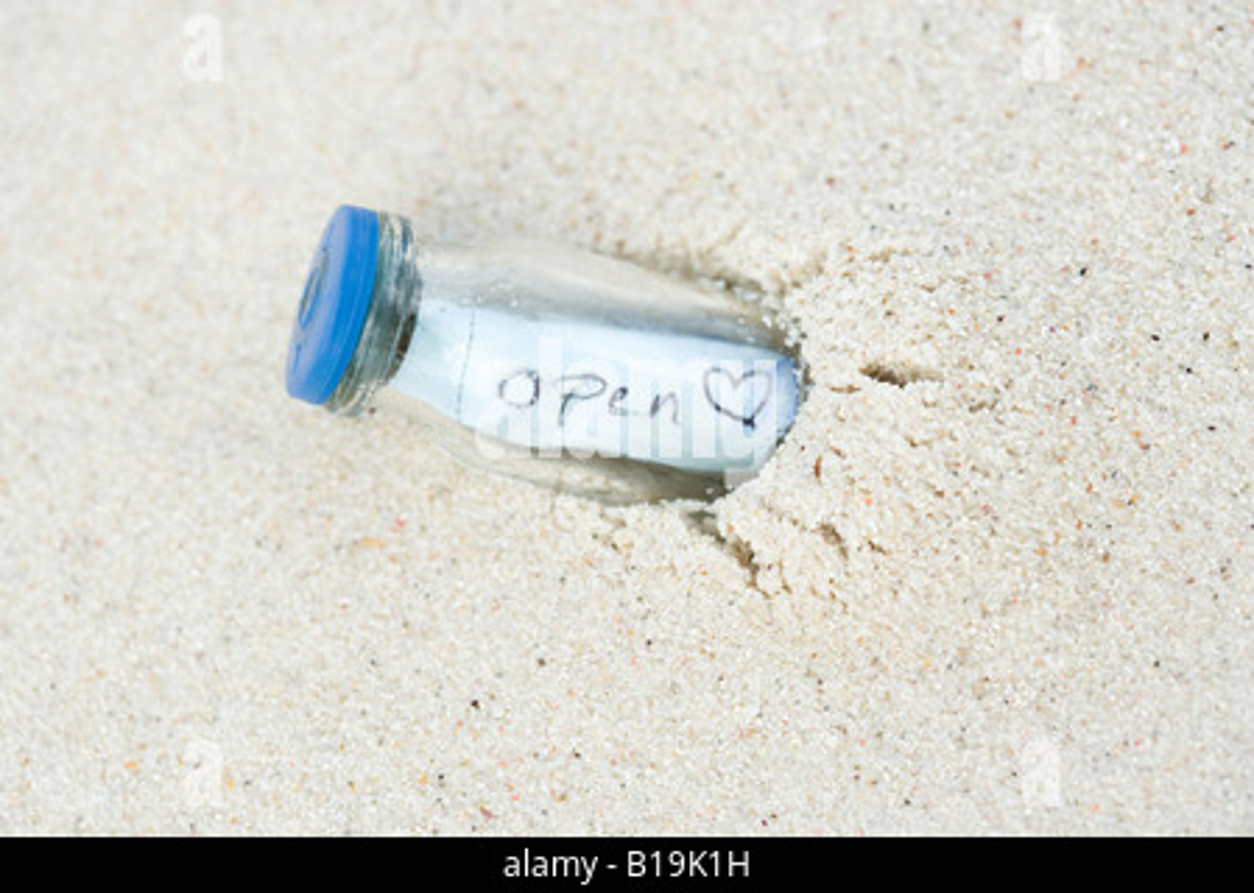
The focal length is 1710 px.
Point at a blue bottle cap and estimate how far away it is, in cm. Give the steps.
Location: (333, 305)
Endpoints: (305, 400), (358, 207)
Size in the image = sqrt((358 - 305)**2 + (400 - 207)**2) = 200 px
Physical size ~ 3.0 cm
Depth = focal length * physical size / size in the image = 1710 * 3.0 / 200 = 25.6 cm
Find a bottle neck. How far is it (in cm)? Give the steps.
Location: (384, 319)
Endpoints: (356, 414), (409, 224)
Size in the image = sqrt((409 - 356)**2 + (414 - 224)**2) = 197 px
Physical size ~ 3.0 cm
Depth = focal length * physical size / size in the image = 1710 * 3.0 / 197 = 26.0 cm
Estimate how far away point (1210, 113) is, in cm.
28.2
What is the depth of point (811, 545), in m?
0.262
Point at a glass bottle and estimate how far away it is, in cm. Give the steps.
Location: (540, 358)
Endpoints: (305, 302), (791, 419)
Size in the image = sqrt((791 - 305)**2 + (419 - 302)**2) = 500 px
Physical size ~ 7.8 cm
Depth = focal length * physical size / size in the image = 1710 * 7.8 / 500 = 26.7 cm
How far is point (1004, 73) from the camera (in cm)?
29.3
